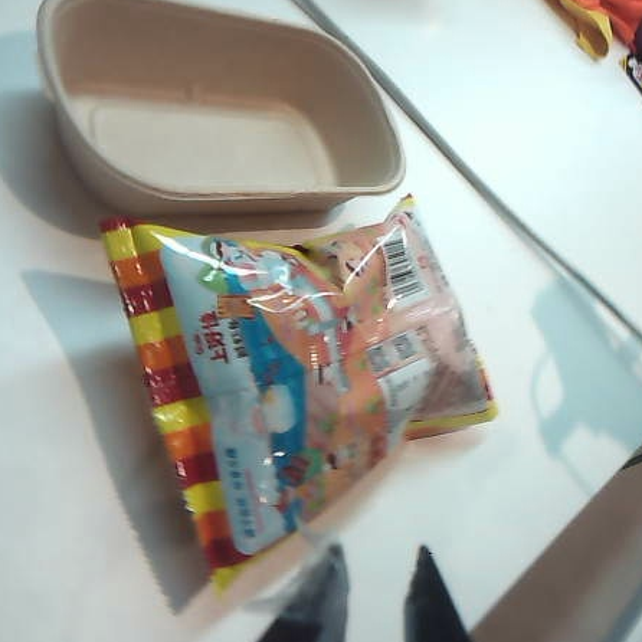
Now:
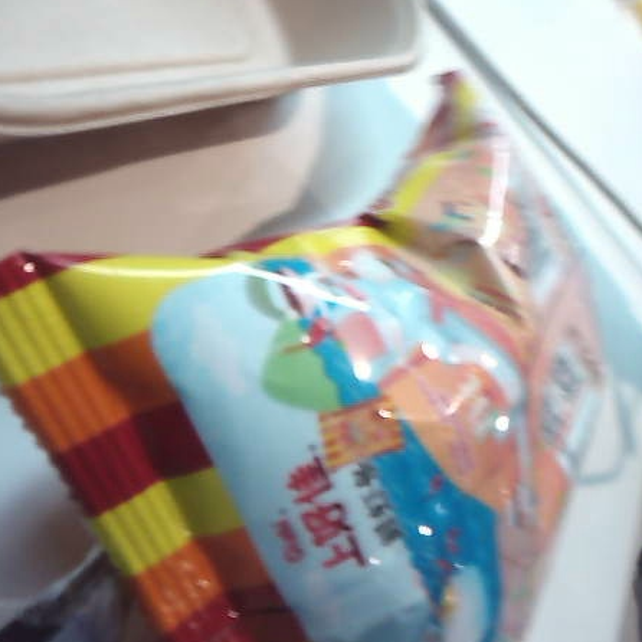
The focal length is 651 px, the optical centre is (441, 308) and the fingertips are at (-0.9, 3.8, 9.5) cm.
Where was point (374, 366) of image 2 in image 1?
[249, 284]
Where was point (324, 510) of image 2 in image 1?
[213, 334]
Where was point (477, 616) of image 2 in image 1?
[287, 414]
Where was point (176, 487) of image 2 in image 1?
[160, 312]
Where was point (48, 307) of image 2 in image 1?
[128, 236]
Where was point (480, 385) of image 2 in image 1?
[303, 306]
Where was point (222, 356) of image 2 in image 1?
[184, 265]
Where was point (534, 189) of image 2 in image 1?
[417, 251]
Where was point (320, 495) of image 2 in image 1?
[212, 327]
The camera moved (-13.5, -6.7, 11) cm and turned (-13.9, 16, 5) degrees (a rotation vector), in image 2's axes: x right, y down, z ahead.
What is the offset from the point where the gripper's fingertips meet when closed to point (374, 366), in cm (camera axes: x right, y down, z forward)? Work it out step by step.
Same point in image 1: (249, 284)
Lens distortion: small
Corrected for the turn = (249, 284) rotated by (13.9, -16, -5) degrees = (4, 135)
Parallax in x = 4 − 374 = -370 px
Pixels from centre = 4 − 441 = -437 px
Depth = (focal length × move right − pixels from centre × move ahead) ÷ parallax = (651 × (-13.5) − (-437) × 11) ÷ (-370) = (-8788.5 − (-4807)) ÷ (-370) = -3981.5 ÷ (-370) = 10.8 cm
Right of the camera = (x − centre x) × depth ÷ focal length = (374 − 441) × 10.8 ÷ 651 = -1.1 cm
Down from the camera = (y − centre y) × depth ÷ focal length = (366 − 308) × 10.8 ÷ 651 = 1.0 cm
From the fingertips = (right, down, depth) − fingertips = (-1.1, 1.0, 10.8) − (-0.9, 3.8, 9.5) = (-0.2, -2.8, 1.3) cm
Between the fingers? no
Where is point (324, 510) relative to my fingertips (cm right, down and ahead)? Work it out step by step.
Same point in image 1: (213, 334)
Lens distortion: small
Corrected for the turn = (213, 334) rotated by (13.9, -16, -5) degrees = (-31, 197)
Parallax in x = -31 − 324 = -355 px
Pixels from centre = -31 − 441 = -472 px
Depth = (focal length × move right − pixels from centre × move ahead) ÷ parallax = (651 × (-13.5) − (-472) × 11) ÷ (-355) = (-8788.5 − (-5192)) ÷ (-355) = -3596.5 ÷ (-355) = 10.1 cm
Right of the camera = (x − centre x) × depth ÷ focal length = (324 − 441) × 10.1 ÷ 651 = -1.8 cm
Down from the camera = (y − centre y) × depth ÷ focal length = (510 − 308) × 10.1 ÷ 651 = 3.1 cm
From the fingertips = (right, down, depth) − fingertips = (-1.8, 3.1, 10.1) − (-0.9, 3.8, 9.5) = (-0.9, -0.7, 0.6) cm
Between the fingers? maybe
